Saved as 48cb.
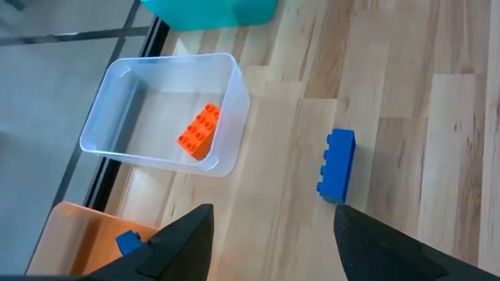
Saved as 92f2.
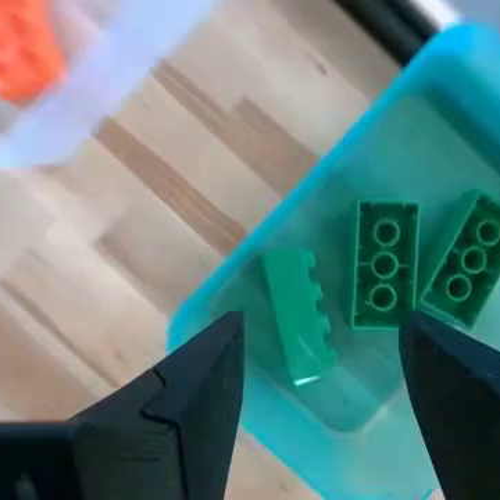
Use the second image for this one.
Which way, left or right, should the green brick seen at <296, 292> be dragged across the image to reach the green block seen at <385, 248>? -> right
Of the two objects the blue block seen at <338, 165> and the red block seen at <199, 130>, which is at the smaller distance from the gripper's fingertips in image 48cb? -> the blue block
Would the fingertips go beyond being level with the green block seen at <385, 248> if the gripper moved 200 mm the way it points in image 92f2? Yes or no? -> yes
